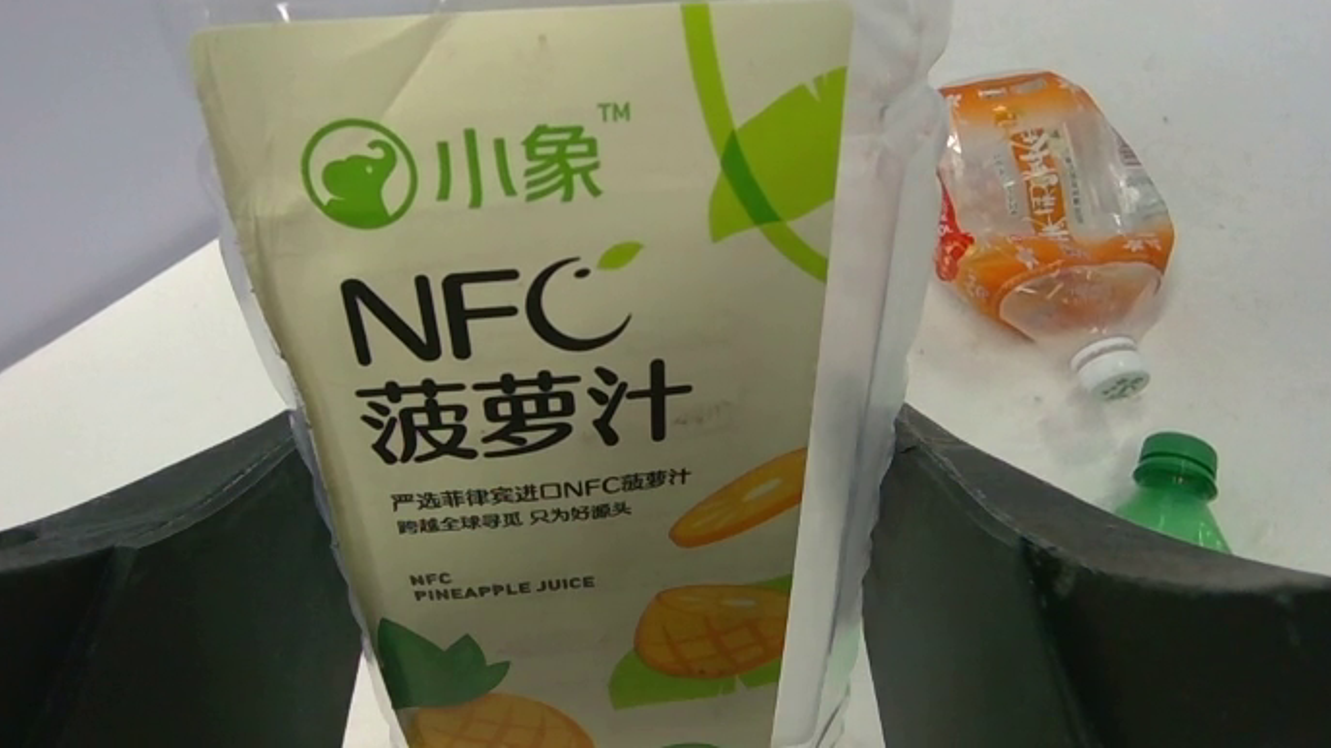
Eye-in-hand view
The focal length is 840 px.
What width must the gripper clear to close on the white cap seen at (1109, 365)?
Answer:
Approximately 2.8 centimeters
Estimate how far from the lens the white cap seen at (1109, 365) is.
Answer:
Approximately 39.3 centimeters
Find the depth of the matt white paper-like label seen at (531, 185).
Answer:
Approximately 7.3 centimeters
